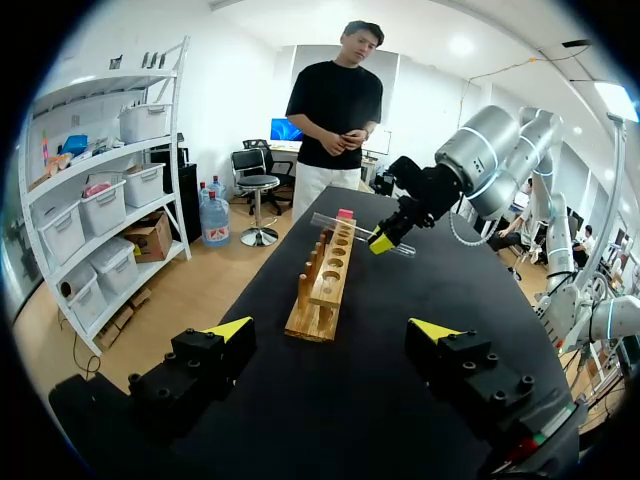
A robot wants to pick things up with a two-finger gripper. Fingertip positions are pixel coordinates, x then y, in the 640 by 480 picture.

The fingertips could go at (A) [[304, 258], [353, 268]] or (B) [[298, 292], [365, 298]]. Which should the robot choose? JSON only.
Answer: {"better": "A", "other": "off_balance"}

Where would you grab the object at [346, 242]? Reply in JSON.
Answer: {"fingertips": [[305, 258], [353, 265]]}

